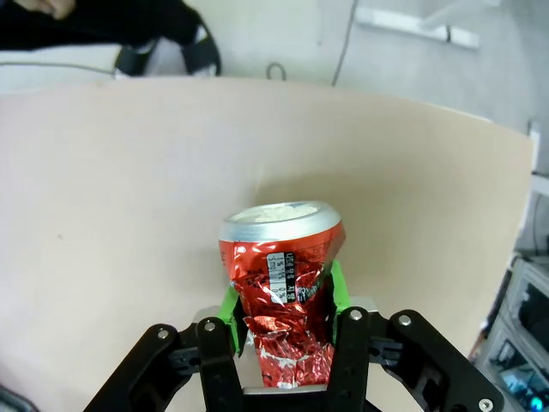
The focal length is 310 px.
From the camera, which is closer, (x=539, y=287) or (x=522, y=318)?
(x=539, y=287)

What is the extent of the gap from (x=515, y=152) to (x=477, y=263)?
0.076m

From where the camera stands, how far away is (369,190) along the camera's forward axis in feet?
0.525

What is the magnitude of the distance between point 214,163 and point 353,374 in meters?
0.117

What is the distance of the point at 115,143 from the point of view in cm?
15.3

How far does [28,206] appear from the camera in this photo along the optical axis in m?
0.166

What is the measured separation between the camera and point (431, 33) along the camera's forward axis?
88.1cm

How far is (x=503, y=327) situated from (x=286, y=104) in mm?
1591

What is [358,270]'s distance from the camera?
175 millimetres

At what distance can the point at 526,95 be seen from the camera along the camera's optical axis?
0.918m

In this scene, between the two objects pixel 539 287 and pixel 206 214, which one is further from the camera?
pixel 539 287

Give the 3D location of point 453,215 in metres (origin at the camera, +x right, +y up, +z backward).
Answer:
(0.105, -0.002, -0.164)

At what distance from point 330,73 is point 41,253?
0.969m

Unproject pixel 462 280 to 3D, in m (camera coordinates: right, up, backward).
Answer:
(0.124, -0.045, -0.178)

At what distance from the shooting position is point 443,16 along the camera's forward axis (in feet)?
2.496

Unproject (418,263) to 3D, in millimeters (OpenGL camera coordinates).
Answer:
(86, -30, -173)

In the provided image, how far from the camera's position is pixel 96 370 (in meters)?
0.211

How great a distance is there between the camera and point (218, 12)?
884mm

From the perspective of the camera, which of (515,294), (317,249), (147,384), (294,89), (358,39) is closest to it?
(147,384)

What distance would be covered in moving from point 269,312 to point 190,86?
114 millimetres

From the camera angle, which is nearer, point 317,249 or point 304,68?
point 317,249

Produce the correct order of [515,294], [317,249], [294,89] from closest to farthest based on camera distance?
[317,249] < [294,89] < [515,294]

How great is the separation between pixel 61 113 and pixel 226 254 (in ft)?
0.430
